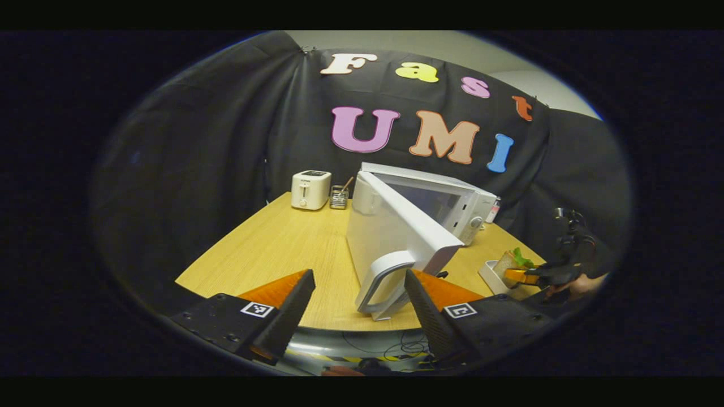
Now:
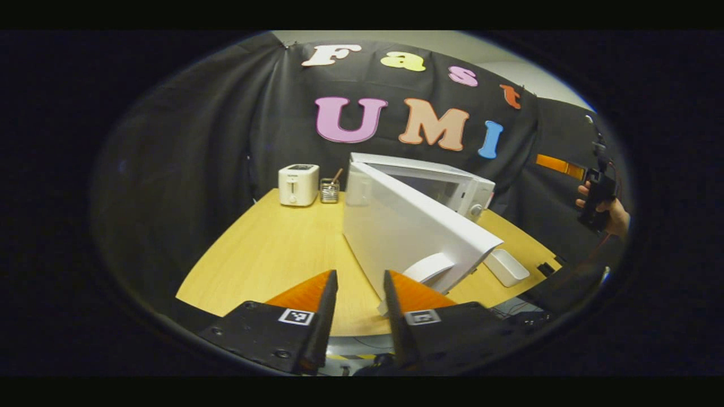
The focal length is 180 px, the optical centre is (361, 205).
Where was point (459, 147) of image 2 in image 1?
[468, 160]
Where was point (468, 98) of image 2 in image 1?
[479, 110]
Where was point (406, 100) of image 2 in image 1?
[418, 112]
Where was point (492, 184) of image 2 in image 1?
[494, 197]
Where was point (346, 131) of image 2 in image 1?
[359, 141]
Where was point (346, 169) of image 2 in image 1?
[355, 178]
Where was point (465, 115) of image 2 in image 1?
[475, 128]
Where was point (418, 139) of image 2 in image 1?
[428, 151]
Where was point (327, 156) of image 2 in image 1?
[340, 165]
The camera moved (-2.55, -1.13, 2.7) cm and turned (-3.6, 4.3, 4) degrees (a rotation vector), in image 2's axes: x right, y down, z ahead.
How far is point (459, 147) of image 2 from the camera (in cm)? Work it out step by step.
Match in image 1: (468, 160)
Lens distortion: too large to triangulate
Depth ~ 79.4 cm
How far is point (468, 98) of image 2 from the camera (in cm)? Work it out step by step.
Match in image 1: (479, 110)
Lens distortion: too large to triangulate
Depth ~ 65.4 cm
